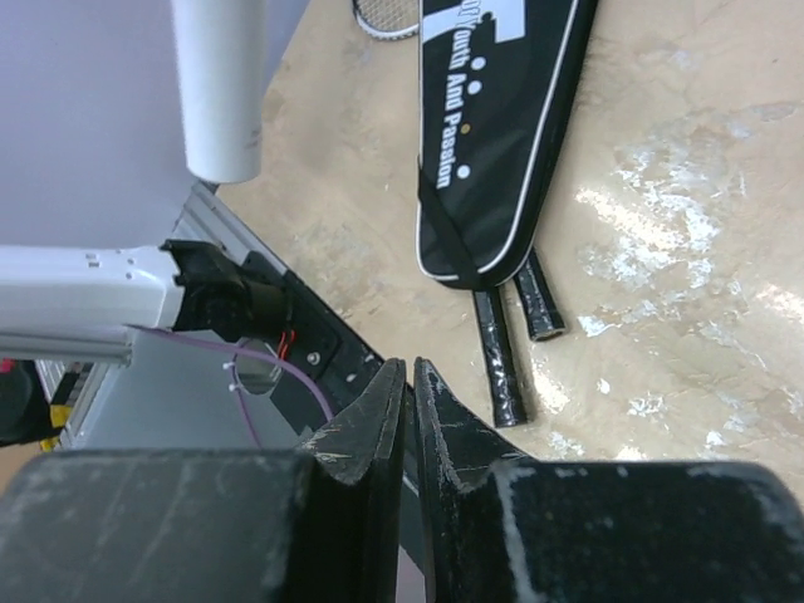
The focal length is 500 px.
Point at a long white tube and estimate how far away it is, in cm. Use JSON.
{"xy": [221, 43], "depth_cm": 35.7}
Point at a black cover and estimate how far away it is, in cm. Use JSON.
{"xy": [500, 59], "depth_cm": 42.3}
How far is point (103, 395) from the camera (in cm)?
79.9
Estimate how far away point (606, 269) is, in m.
0.380
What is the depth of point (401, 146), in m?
0.518
